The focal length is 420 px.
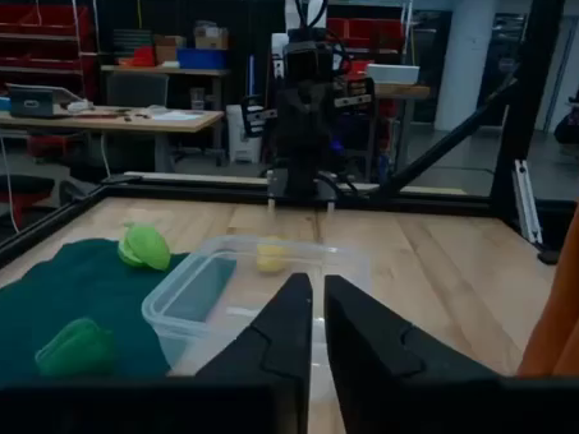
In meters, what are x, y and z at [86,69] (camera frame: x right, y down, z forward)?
(-2.156, -1.565, 4.342)

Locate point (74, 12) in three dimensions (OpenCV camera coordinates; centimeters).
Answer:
(-221.4, -211.4, 421.9)

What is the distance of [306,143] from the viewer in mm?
715

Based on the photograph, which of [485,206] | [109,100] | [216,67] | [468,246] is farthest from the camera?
[216,67]

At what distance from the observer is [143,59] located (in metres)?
4.393

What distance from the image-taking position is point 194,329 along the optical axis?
0.297 meters

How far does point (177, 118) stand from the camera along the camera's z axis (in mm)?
2345

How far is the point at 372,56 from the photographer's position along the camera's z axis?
3.723 meters

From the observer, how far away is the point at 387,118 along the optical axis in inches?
147.32

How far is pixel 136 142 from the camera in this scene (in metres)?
2.614

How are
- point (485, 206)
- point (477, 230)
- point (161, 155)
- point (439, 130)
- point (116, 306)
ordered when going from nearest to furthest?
point (116, 306)
point (477, 230)
point (485, 206)
point (161, 155)
point (439, 130)

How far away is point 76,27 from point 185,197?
174.71 inches

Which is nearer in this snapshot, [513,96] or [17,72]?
[513,96]

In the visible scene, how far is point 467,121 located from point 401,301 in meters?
0.395

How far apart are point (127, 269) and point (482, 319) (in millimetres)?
409

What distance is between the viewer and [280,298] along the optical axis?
0.090 meters

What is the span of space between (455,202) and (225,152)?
14.746ft

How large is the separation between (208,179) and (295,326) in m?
0.837

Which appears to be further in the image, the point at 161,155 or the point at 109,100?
the point at 109,100

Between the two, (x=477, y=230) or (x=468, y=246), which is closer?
(x=468, y=246)

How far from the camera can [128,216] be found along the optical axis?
67.8cm

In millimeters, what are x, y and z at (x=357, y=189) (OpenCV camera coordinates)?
(127, -52, 787)

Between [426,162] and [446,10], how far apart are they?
5095 mm
